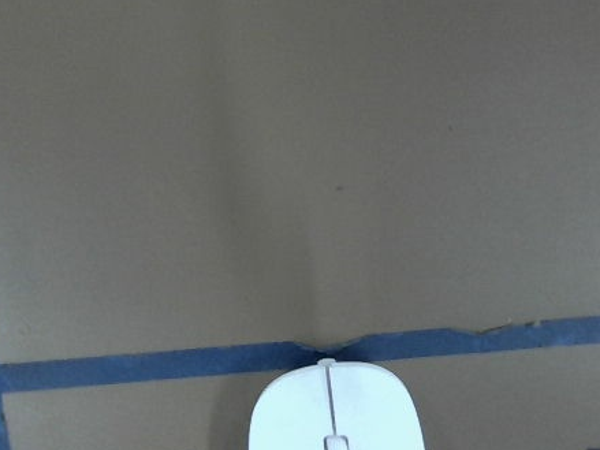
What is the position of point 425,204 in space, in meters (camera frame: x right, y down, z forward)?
(0.041, -0.007, 0.204)

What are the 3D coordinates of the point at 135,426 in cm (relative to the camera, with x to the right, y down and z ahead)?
(-5.5, 6.8, 21.6)

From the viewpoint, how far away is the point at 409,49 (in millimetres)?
197

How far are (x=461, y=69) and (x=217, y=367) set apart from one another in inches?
4.94

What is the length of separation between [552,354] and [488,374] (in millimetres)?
23

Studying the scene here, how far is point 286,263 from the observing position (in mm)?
207

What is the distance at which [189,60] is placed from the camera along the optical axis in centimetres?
19.7

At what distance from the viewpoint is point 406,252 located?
0.679 feet

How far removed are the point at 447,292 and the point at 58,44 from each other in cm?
14.5

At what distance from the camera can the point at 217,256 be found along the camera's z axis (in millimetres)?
207

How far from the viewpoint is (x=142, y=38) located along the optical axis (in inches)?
7.71

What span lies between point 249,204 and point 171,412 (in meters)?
0.076

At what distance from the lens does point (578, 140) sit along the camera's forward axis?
0.201 m

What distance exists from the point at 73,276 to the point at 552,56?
0.554 ft

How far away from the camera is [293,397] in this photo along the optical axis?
197 millimetres

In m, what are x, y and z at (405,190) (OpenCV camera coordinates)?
(0.034, -0.011, 0.204)

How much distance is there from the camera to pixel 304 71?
7.78 inches
